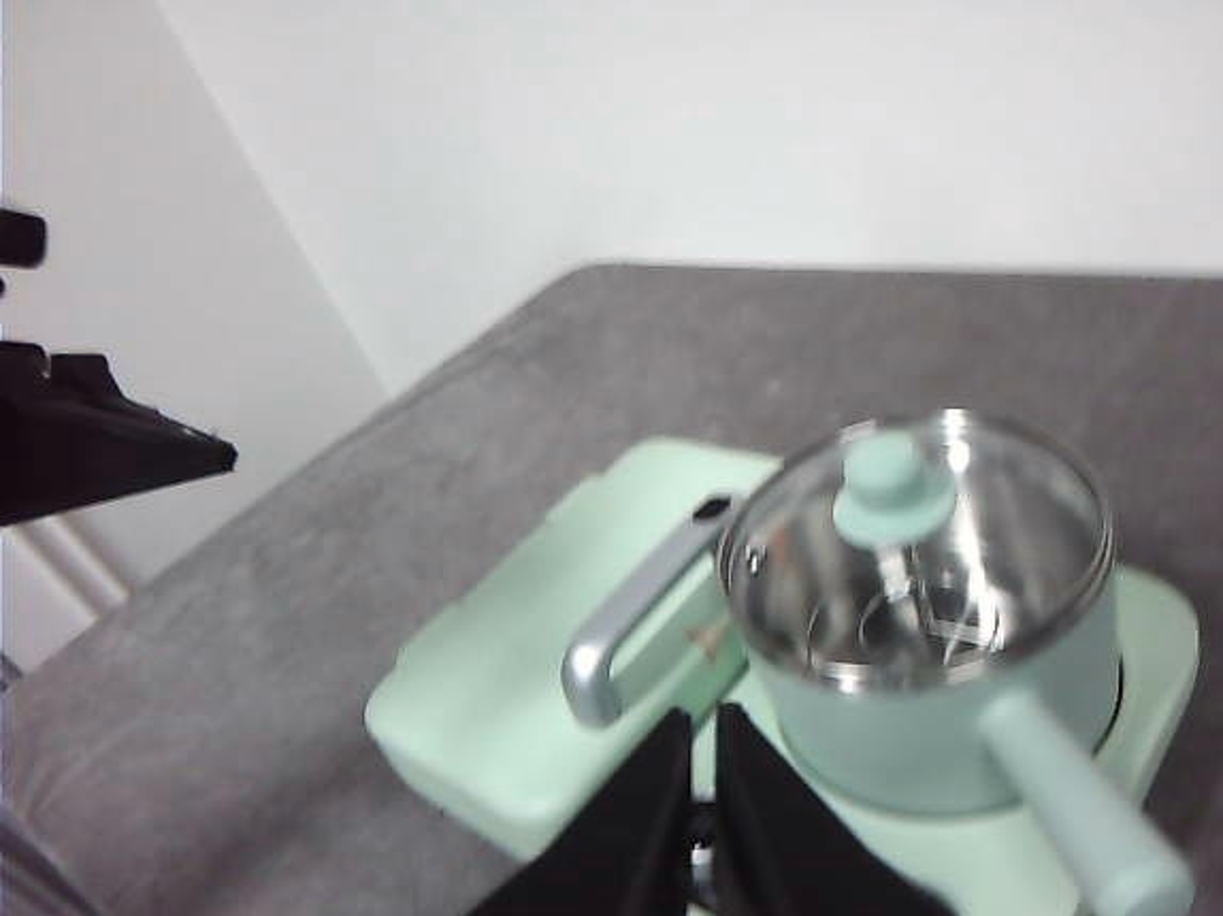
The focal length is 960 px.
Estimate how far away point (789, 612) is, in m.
0.416
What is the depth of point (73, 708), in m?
0.743
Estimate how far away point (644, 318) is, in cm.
97.6
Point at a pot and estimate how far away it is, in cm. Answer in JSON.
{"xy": [917, 574], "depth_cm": 41.3}
